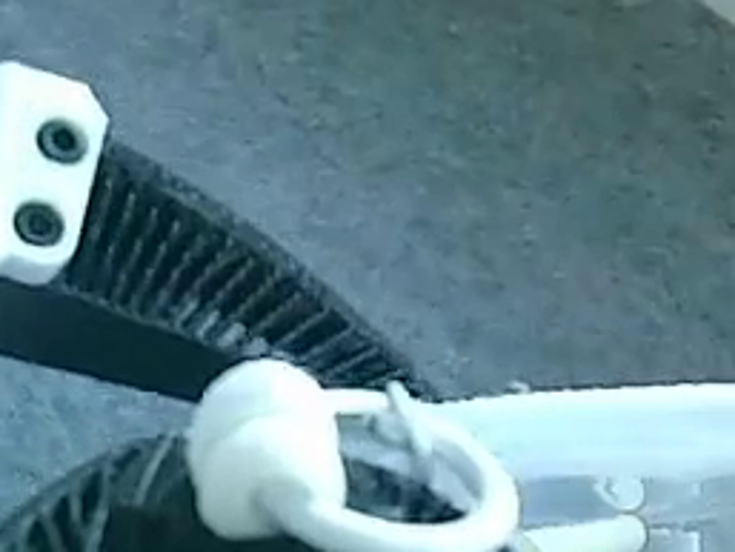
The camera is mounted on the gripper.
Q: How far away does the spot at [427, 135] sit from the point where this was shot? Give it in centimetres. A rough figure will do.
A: ~46 cm.
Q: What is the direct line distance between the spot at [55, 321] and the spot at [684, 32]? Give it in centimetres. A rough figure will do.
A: ~45 cm.
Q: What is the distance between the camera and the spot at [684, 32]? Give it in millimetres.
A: ~540 mm.
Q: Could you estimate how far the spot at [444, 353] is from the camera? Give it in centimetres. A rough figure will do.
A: ~39 cm.
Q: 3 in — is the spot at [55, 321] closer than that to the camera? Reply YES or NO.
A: NO.
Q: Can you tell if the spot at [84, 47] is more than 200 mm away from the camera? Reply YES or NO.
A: YES.
